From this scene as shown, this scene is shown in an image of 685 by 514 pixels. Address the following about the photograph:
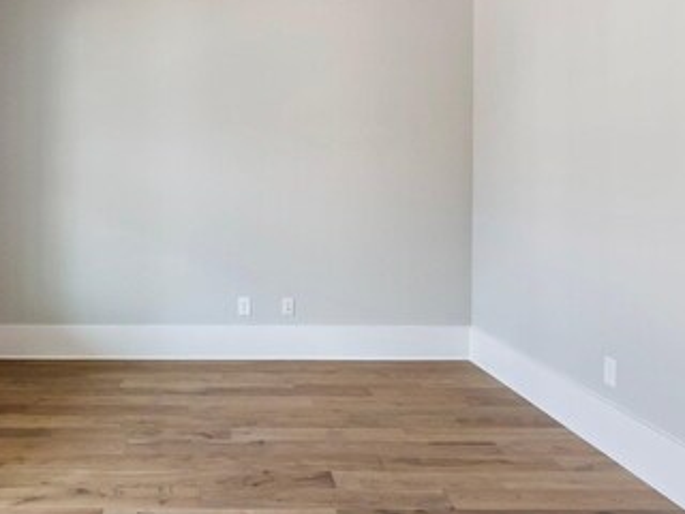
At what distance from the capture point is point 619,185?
281cm

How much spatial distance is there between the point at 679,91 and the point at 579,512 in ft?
5.19

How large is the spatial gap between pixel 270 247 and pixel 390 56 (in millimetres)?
1519

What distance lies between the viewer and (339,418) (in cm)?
316

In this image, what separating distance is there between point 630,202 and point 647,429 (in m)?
0.91

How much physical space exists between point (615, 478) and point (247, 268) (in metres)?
2.24

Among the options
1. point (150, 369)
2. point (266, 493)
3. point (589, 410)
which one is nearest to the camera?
point (266, 493)

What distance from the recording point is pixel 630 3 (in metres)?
2.65

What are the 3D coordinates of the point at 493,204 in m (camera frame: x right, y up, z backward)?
(0.90, 0.35, -3.98)

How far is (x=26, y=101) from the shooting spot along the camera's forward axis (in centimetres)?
354

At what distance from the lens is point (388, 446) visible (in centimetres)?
289

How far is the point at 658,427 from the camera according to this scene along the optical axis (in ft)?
8.85

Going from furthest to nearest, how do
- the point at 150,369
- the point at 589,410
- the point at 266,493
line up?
1. the point at 150,369
2. the point at 589,410
3. the point at 266,493

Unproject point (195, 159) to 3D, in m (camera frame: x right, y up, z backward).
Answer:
(-0.99, 0.66, -3.82)

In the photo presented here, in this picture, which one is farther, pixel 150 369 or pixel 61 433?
pixel 150 369

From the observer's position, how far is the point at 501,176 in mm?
3849

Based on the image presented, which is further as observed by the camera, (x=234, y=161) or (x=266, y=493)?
(x=234, y=161)

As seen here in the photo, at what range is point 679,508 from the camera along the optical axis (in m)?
2.57

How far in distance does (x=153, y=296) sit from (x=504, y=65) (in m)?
2.65

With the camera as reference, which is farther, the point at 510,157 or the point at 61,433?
the point at 510,157

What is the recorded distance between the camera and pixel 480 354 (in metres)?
4.21

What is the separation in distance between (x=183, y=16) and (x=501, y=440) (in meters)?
3.06

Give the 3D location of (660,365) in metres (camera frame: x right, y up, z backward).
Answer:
(1.18, -0.39, -2.66)
